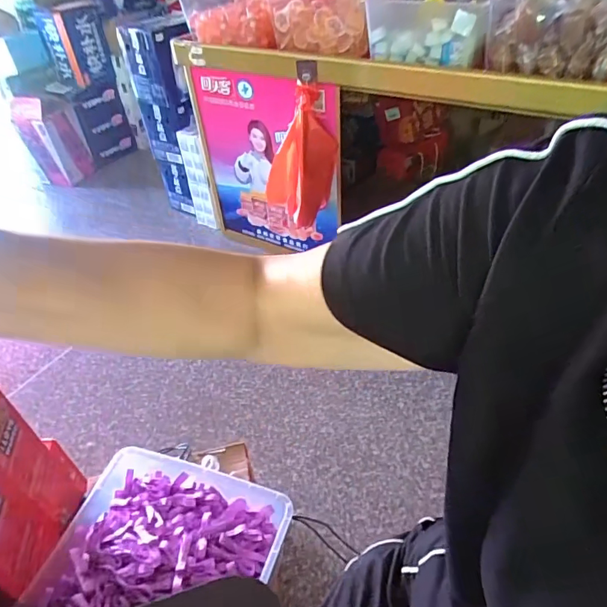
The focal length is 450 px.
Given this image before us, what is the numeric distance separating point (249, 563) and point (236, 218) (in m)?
1.42

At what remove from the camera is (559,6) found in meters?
1.02

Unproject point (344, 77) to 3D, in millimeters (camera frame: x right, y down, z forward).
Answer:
(113, -619, 1240)

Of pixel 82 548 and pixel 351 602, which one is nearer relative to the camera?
pixel 351 602

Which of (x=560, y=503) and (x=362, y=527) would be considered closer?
(x=560, y=503)

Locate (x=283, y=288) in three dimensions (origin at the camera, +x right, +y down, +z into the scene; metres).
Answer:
(-0.013, -0.010, 0.307)

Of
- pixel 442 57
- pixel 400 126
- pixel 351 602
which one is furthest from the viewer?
pixel 400 126

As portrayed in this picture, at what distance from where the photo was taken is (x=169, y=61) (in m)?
1.63

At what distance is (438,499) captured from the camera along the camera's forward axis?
1051 mm

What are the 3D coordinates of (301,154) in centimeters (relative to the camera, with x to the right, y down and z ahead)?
(-0.7, -45.9, 139.4)

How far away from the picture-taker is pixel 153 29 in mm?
1649

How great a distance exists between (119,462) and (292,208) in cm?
103.7

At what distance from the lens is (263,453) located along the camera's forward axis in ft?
3.80

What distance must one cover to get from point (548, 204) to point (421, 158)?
6.449ft

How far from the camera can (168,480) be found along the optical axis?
2.280ft

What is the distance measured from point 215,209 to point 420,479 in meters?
1.37

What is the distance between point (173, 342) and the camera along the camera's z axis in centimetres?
30.1

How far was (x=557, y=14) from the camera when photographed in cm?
101.3

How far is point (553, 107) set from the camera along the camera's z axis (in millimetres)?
1045

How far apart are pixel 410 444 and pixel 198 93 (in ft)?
4.38

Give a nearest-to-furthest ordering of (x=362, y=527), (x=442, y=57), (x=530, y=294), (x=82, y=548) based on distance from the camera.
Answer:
(x=530, y=294)
(x=82, y=548)
(x=362, y=527)
(x=442, y=57)

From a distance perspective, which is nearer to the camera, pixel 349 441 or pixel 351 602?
pixel 351 602

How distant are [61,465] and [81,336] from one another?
0.77 metres
